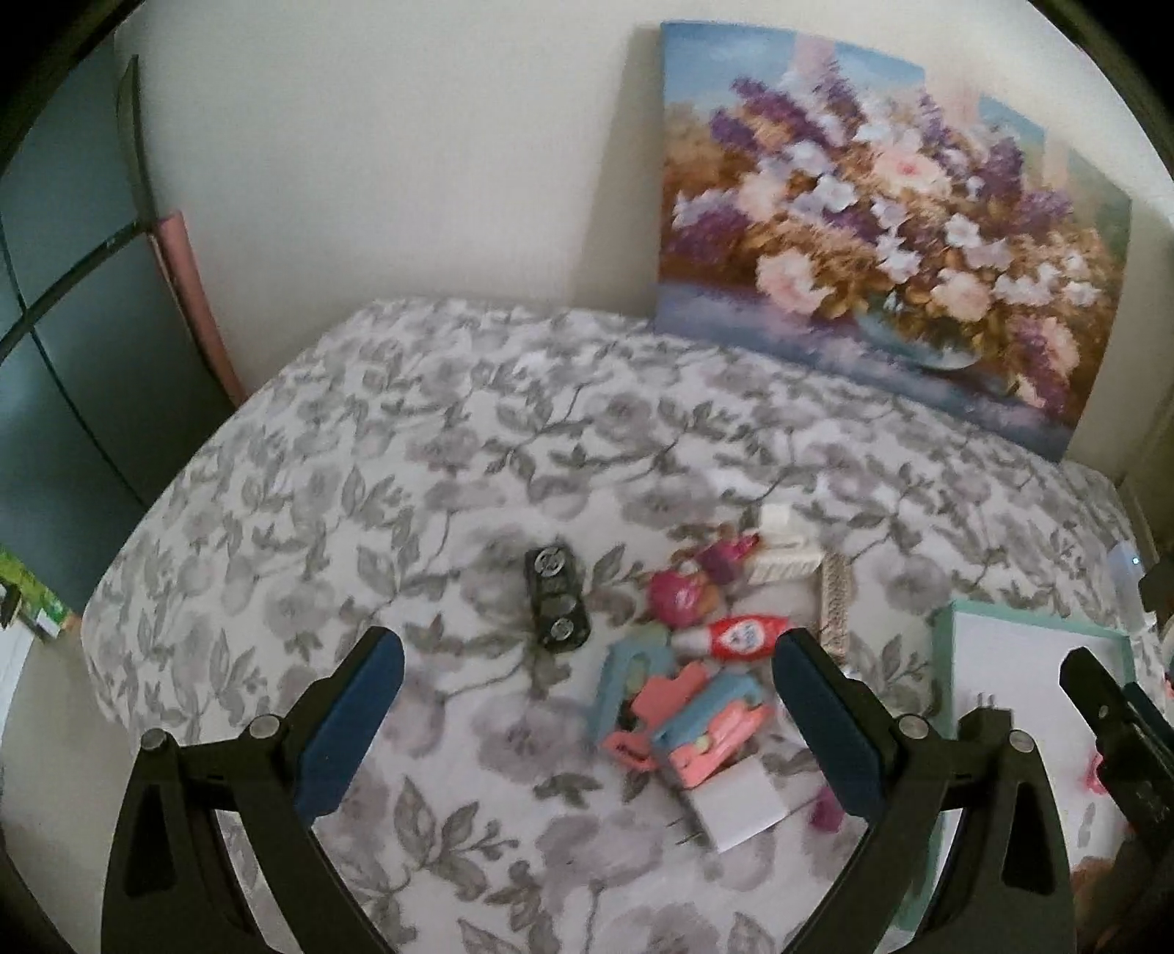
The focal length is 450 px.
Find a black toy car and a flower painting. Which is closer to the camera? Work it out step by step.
Black toy car: pixel (552, 568), depth ~ 28.1 cm
Flower painting: pixel (862, 216), depth ~ 32.5 cm
Comparison: 28.1 < 32.5
Closer: black toy car
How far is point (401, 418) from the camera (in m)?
0.434
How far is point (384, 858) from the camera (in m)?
0.182
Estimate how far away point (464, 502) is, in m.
0.351
